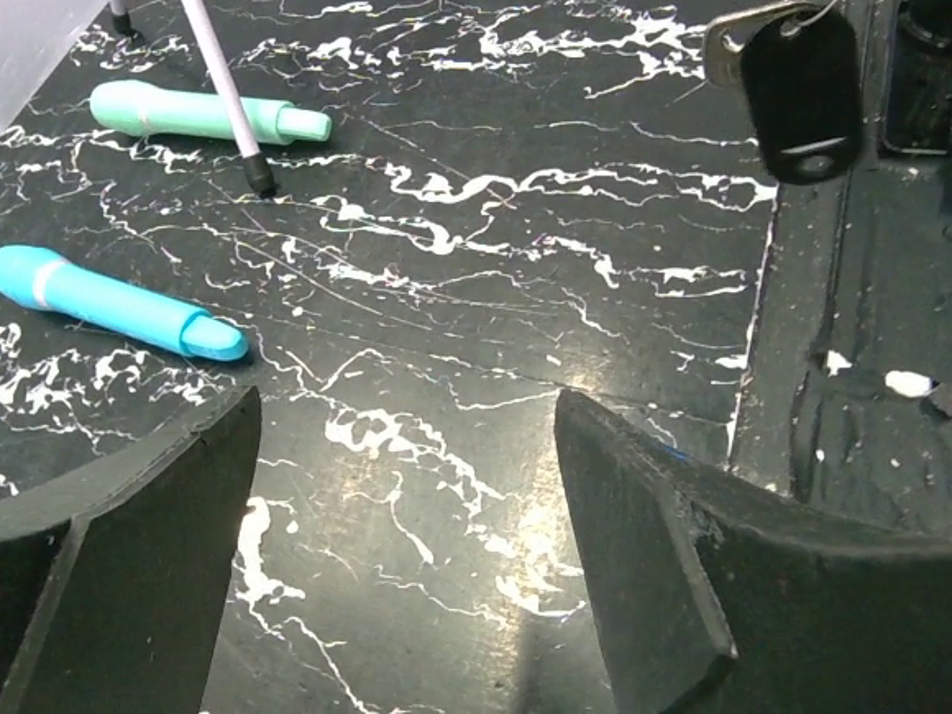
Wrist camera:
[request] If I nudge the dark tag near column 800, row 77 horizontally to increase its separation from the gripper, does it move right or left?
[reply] Right
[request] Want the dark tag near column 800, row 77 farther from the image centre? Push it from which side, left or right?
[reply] Left
